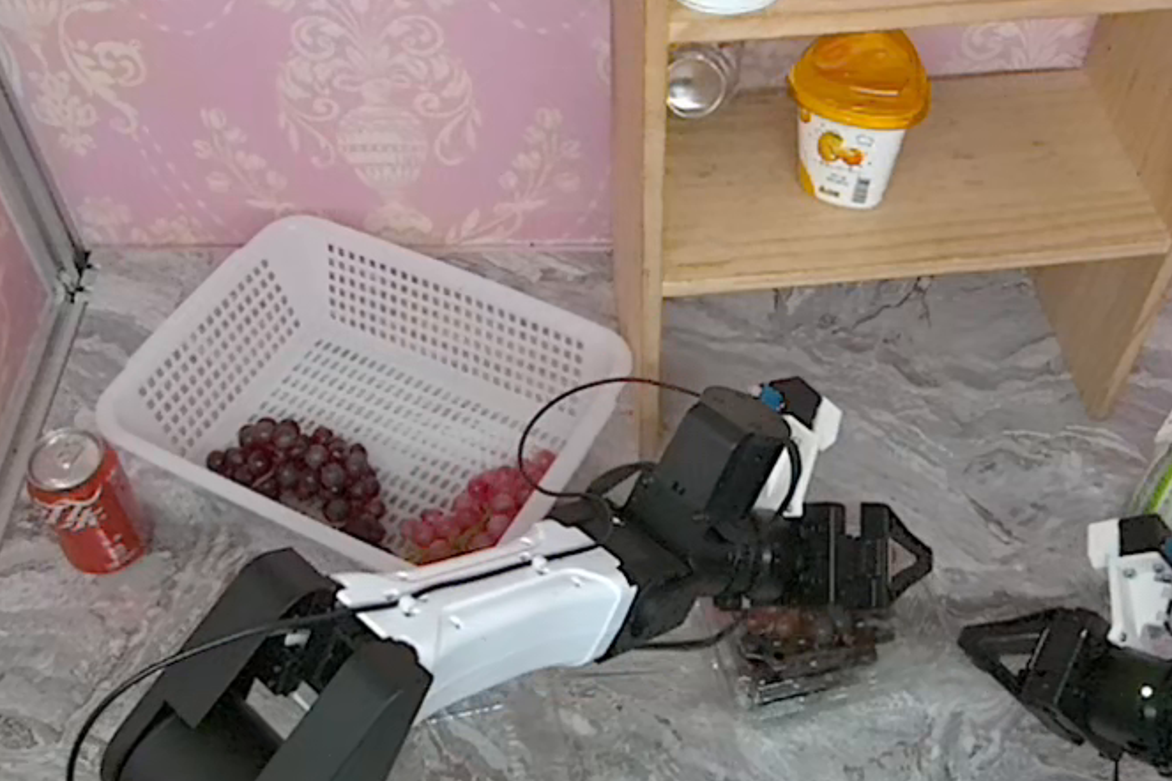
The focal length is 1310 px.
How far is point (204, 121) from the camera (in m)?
1.15
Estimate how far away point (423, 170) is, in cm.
118.8
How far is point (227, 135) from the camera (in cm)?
116.7
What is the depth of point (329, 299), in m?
1.14
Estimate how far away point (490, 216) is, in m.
1.24
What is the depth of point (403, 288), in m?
1.10
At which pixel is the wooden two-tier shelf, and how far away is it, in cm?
(1015, 55), 109.5 cm
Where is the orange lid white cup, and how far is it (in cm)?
(856, 96), 89.5 cm
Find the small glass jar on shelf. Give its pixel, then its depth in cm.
(700, 75), 96.4 cm
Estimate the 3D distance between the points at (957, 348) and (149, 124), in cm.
74.1
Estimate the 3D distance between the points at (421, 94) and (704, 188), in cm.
29.3
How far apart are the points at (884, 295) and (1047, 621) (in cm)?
44.5
